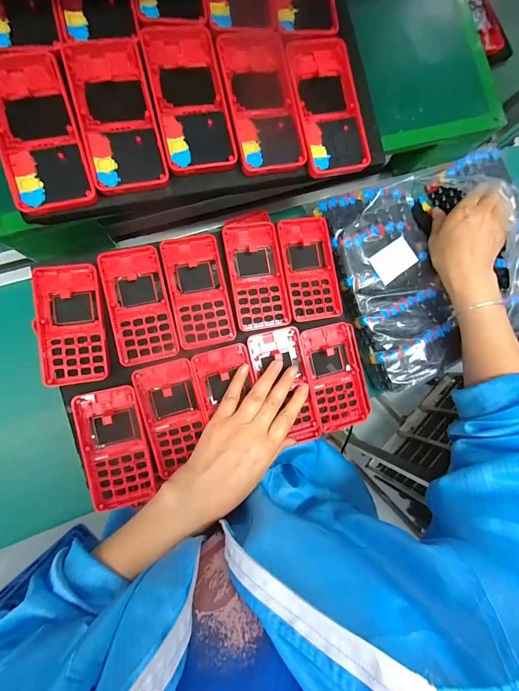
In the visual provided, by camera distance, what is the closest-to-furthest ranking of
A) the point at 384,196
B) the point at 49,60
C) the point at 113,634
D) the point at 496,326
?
the point at 113,634 → the point at 49,60 → the point at 496,326 → the point at 384,196

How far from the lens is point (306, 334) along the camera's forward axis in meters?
0.37

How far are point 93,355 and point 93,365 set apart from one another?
0.01m

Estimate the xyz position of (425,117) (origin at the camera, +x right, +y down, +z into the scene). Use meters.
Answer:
(0.200, -0.275, 0.375)

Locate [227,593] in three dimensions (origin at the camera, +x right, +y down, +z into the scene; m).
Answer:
(-0.024, 0.182, 0.228)

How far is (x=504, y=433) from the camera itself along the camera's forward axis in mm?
343

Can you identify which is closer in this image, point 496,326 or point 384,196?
point 496,326

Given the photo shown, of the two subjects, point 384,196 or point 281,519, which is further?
point 384,196

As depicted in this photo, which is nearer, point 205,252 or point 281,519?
point 281,519

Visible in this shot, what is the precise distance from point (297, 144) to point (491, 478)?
37.9cm

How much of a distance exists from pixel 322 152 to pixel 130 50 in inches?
7.36

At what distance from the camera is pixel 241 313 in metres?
0.36

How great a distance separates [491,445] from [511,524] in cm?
10.8

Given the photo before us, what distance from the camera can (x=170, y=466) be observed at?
34.6 centimetres

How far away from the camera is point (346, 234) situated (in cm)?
41.4

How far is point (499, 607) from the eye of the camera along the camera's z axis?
7.90 inches

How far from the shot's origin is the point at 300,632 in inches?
7.16

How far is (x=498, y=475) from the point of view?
30.8cm

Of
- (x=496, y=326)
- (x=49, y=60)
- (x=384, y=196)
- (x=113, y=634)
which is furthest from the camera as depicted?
(x=384, y=196)

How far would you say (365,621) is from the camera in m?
0.20

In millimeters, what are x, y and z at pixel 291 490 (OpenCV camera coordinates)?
(39, 178, 380)

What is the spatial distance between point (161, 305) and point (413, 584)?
0.34 meters

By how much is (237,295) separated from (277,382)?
0.11m
